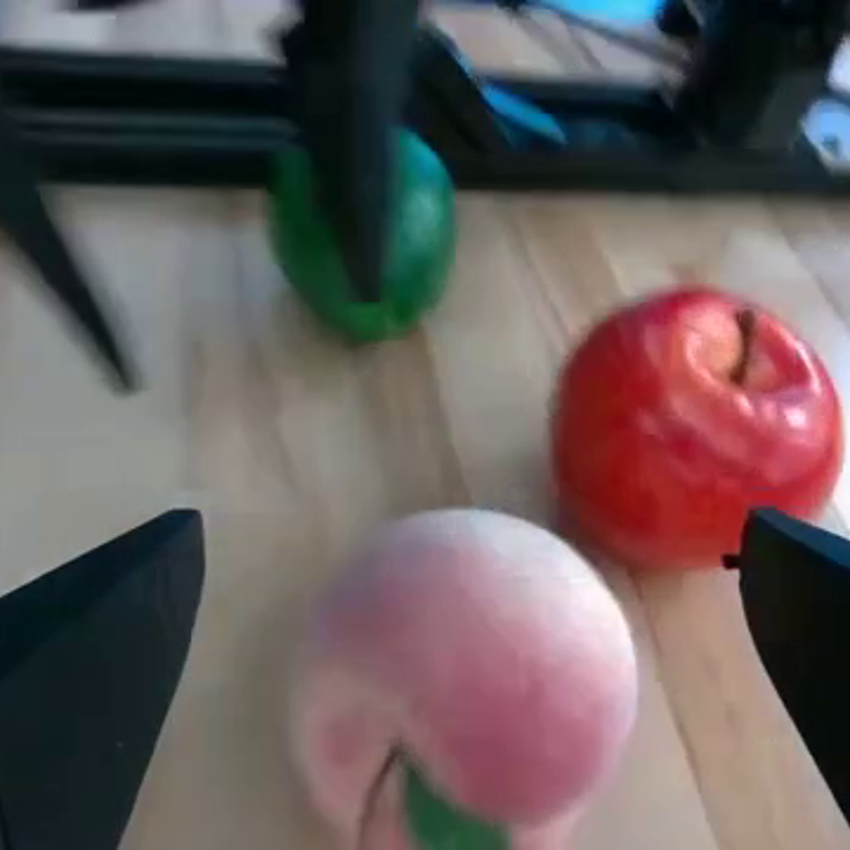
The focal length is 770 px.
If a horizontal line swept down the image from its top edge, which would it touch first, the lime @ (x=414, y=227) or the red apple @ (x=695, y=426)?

the lime

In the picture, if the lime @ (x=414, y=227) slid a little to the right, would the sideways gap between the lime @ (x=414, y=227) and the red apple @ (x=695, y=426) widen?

no

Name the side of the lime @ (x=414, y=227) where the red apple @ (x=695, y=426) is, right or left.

right

